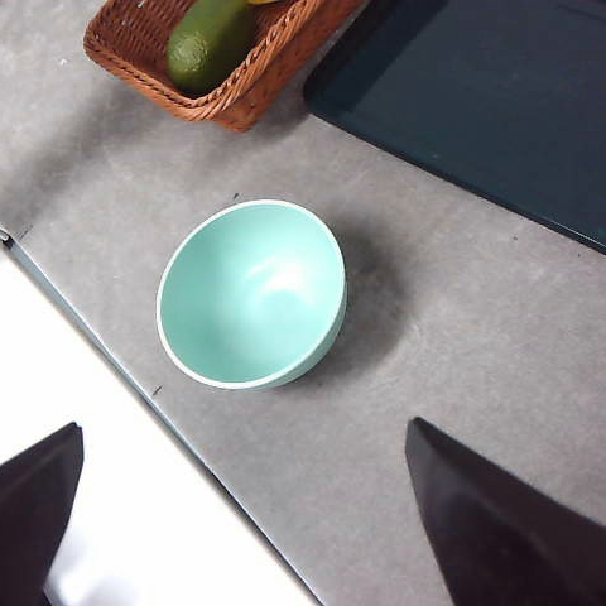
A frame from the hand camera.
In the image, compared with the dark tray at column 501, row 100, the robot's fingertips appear lower.
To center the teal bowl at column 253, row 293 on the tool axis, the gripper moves 0.5 cm to the right and 6.4 cm down.
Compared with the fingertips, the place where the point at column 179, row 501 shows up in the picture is lower.
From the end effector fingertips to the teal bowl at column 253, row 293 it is 26.9 cm.
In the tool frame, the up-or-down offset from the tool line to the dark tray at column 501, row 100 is 6.0 cm up.
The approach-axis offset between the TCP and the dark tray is 28.5 cm.
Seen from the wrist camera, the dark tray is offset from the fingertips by 16.5 cm to the right.
